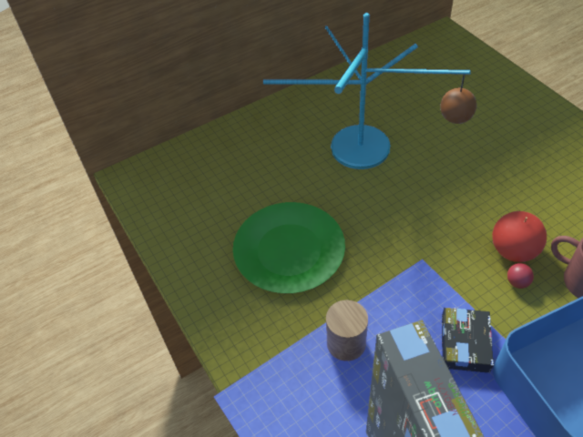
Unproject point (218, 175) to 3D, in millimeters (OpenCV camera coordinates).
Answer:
(-141, -83, 1188)

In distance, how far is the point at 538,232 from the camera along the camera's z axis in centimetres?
97.5

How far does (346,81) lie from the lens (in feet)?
2.940

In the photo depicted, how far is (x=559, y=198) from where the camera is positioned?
1106mm

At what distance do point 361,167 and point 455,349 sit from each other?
0.406 m

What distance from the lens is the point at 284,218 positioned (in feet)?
3.614

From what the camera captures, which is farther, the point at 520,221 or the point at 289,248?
the point at 289,248

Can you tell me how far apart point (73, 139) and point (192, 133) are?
0.240 m

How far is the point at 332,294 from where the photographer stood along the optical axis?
1007 millimetres

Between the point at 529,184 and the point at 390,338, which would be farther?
the point at 529,184

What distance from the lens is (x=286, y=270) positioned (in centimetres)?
103.6

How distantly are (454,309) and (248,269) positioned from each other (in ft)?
1.107

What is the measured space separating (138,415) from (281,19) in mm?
1274

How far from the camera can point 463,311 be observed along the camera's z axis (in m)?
0.942

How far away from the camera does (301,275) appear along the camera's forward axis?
102.7 centimetres

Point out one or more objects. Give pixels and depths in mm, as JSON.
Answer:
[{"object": "box", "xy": [466, 340], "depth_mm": 913}, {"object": "ball", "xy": [520, 276], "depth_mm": 968}, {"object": "plate", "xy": [289, 248], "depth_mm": 1066}, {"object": "mug", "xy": [573, 265], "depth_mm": 961}]

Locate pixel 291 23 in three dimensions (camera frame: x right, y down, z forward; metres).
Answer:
(-0.001, -0.389, 1.227)

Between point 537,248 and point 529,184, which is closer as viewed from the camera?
point 537,248
